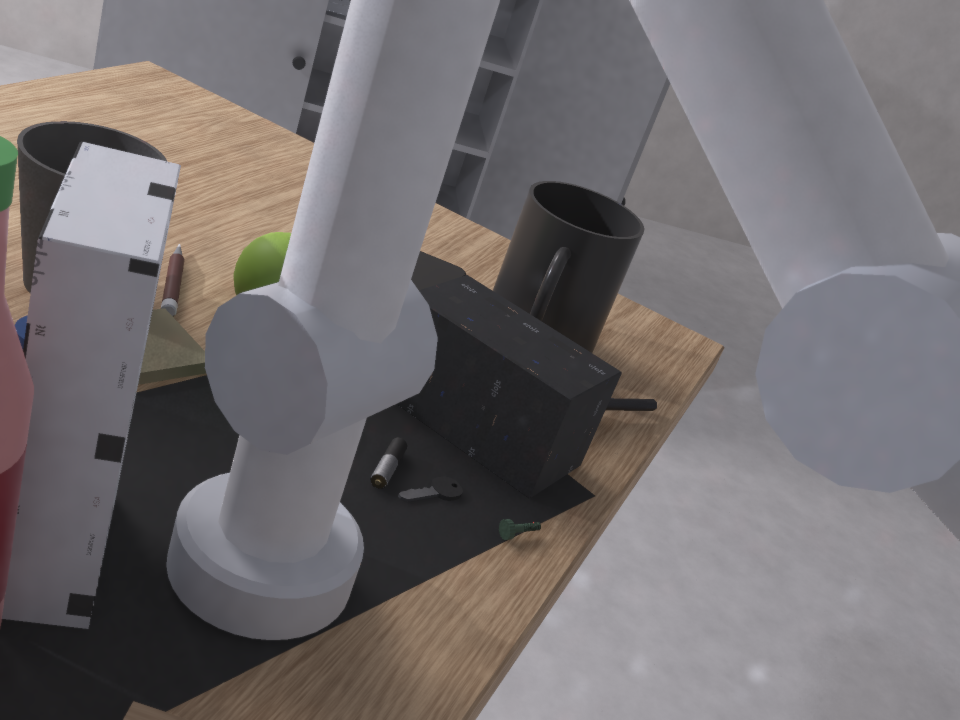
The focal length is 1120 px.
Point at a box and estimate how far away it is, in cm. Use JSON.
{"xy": [510, 387], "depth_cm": 68.5}
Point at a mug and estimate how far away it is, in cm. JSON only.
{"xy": [569, 258], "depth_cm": 81.1}
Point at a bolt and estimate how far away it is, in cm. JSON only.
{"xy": [511, 529], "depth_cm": 65.0}
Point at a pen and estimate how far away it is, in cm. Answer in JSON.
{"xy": [173, 282], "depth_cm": 76.6}
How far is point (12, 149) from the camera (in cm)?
36.5
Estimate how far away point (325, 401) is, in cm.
45.5
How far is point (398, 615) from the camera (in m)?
0.576
